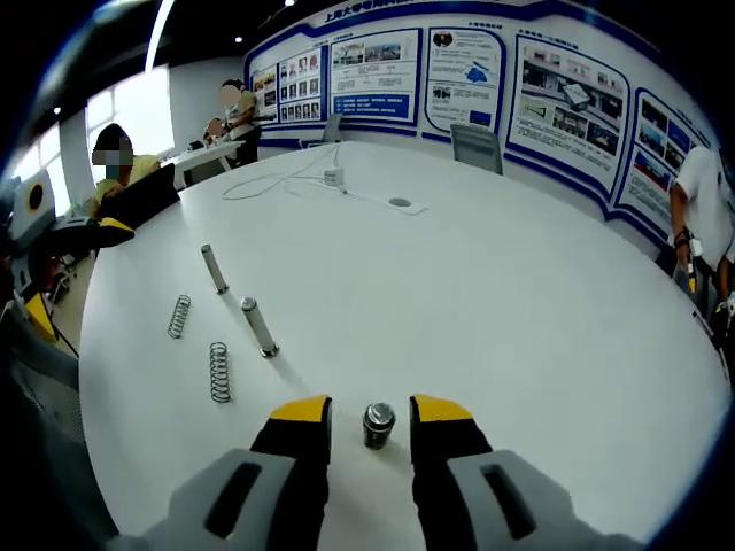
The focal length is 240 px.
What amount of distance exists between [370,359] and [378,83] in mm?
2625

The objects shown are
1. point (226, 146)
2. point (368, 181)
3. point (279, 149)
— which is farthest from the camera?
point (279, 149)

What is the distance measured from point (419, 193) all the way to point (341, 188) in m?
0.163

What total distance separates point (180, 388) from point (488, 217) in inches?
20.24

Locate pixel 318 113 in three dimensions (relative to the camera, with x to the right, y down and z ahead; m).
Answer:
(-0.675, -2.183, 2.468)

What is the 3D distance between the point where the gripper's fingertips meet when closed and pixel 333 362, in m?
0.066

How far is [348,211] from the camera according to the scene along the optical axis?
390 mm

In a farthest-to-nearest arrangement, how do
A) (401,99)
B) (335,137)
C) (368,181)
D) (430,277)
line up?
(335,137) → (401,99) → (368,181) → (430,277)

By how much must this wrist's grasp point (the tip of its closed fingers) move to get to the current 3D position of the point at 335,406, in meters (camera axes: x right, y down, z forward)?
(-0.029, 0.025, 0.028)

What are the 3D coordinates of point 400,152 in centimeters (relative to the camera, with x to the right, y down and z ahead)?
(11.6, -54.0, 87.9)

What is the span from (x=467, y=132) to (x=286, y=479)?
4.983 ft

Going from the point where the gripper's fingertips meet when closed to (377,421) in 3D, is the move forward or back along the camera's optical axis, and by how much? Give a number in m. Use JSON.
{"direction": "back", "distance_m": 0.030}

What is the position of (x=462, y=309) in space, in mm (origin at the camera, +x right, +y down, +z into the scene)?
(90, 25, 229)

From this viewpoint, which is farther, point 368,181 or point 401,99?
point 401,99

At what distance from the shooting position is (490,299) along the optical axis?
241 mm

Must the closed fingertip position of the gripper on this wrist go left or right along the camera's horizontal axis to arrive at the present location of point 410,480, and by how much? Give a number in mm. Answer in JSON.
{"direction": "right", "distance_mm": 20}

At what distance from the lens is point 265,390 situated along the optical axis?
15.8 cm

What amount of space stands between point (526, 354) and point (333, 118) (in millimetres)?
2863

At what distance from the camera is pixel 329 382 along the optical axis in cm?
16.8

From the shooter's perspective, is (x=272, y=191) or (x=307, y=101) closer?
(x=272, y=191)

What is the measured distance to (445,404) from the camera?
0.089 m

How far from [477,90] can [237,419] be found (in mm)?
2252

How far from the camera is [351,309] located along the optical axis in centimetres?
22.6

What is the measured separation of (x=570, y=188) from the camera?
1.289 m

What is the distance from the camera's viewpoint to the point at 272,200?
0.439m

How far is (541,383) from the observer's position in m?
0.160

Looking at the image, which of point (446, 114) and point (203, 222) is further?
point (446, 114)
